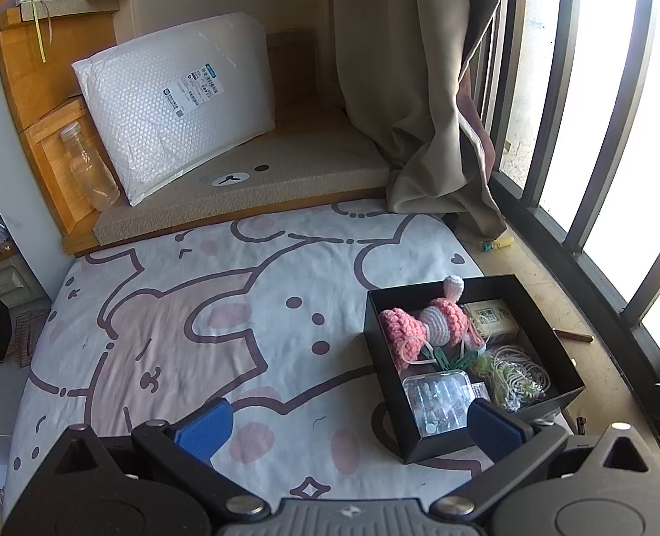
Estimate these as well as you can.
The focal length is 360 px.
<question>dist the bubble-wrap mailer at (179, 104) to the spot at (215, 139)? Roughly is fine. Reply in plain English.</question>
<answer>Just about 0.11 metres.</answer>
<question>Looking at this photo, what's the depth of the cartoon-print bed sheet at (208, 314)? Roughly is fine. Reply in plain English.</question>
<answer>The depth is 0.46 metres.</answer>
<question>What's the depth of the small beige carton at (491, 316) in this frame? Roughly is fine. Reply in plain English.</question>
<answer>I'd say 0.41 metres.</answer>
